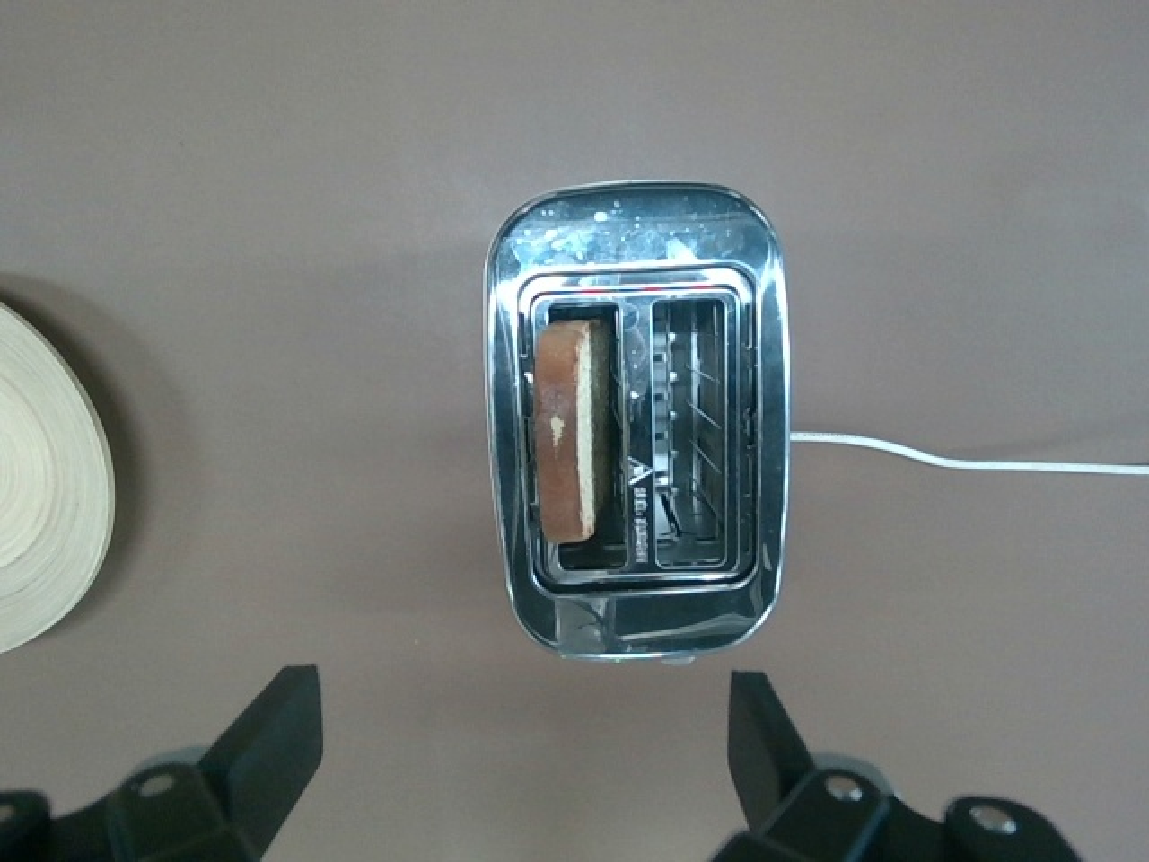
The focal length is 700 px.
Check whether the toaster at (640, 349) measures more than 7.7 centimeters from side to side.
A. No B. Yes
B
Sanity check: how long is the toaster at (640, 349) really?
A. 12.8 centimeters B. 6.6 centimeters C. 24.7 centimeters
C
